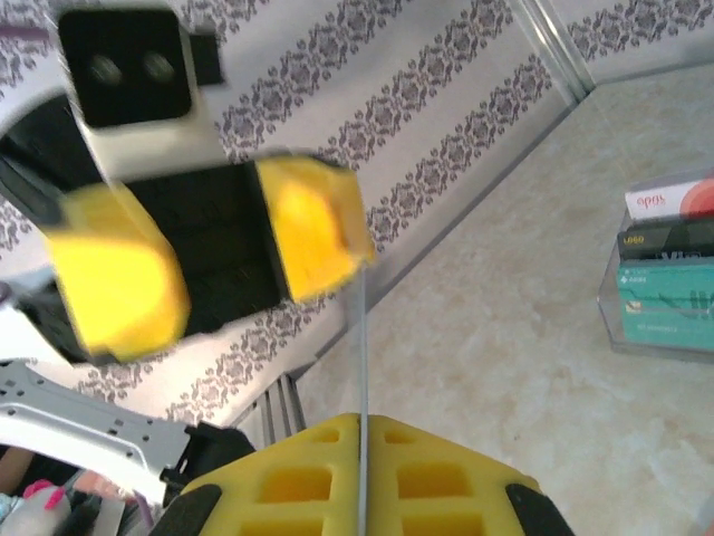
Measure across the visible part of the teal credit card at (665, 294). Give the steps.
Real span ≈ 6.3 cm
Opposite edges: (665, 261), (665, 345)
Apparent span = 345 - 261 = 84 px
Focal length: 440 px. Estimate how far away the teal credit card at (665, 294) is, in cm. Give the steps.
Distance from the camera = focal length · real span / apparent span = 440 · 6.3 / 84 = 33.0 cm
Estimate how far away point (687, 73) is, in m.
0.571
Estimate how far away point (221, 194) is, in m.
0.175
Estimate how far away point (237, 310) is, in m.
0.186
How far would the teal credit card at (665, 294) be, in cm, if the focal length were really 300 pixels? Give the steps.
Distance from the camera = focal length · real span / apparent span = 300 · 6.3 / 84 = 22.5 cm
